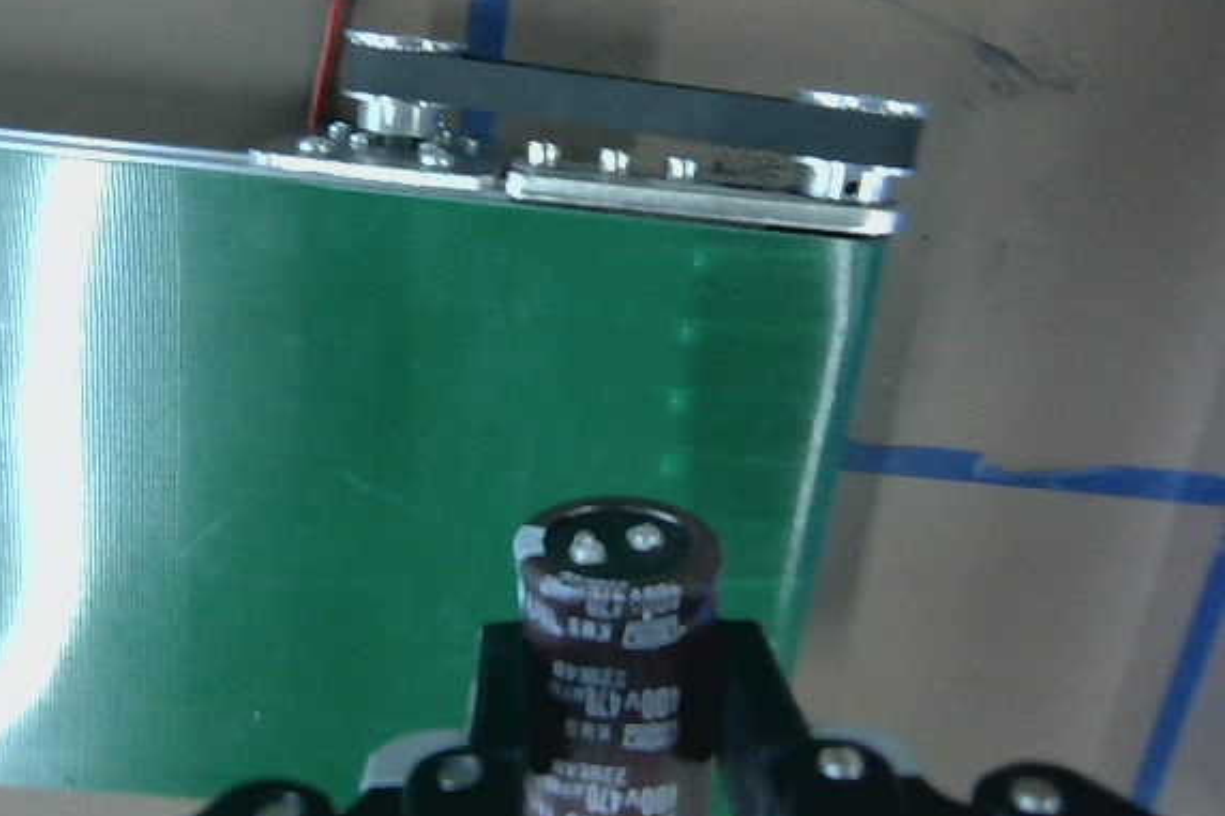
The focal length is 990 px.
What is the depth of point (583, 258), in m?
0.197
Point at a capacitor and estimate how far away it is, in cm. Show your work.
Pixel: (613, 572)
Opposite edges: (534, 663), (716, 663)
Size in pixels = 716 - 534 = 182 px
Real size: about 2.6 cm
Distance from the camera = focal length * real size / size in pixels = 990 * 2.6 / 182 = 14.1 cm
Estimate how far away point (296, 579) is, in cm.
21.6
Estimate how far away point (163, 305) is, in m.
0.199
